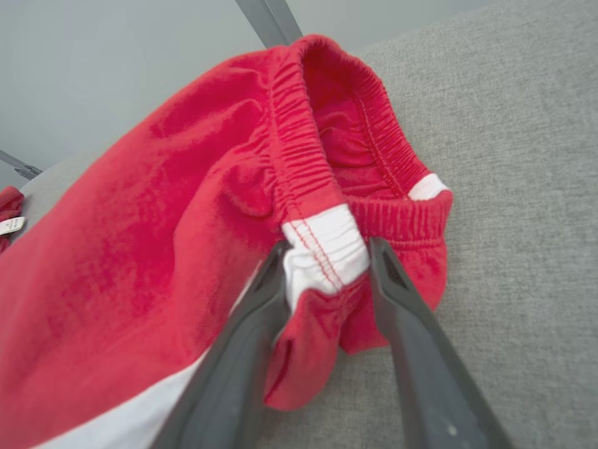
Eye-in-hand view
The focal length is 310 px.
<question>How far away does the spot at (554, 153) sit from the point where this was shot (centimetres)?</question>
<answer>~11.7 cm.</answer>
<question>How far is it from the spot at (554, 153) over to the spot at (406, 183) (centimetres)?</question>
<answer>~5.9 cm.</answer>
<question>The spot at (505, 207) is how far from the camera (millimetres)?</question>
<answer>~116 mm.</answer>
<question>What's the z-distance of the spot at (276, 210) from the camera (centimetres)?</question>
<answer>~10.8 cm.</answer>
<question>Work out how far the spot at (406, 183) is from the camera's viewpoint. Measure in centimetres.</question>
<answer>~13.7 cm.</answer>
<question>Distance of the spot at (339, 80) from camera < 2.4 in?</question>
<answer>Nope.</answer>
